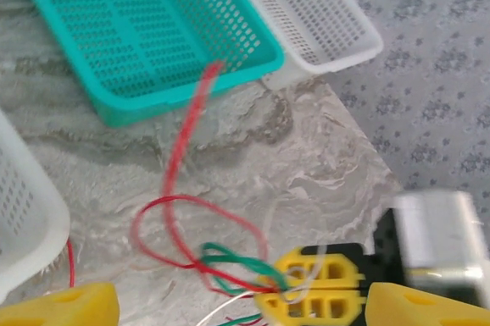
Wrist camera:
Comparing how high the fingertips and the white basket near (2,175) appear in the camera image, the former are lower.
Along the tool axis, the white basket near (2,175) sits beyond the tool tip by 17 centimeters.
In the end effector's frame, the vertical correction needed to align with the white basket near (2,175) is 4 centimeters down.
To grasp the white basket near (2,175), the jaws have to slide left.
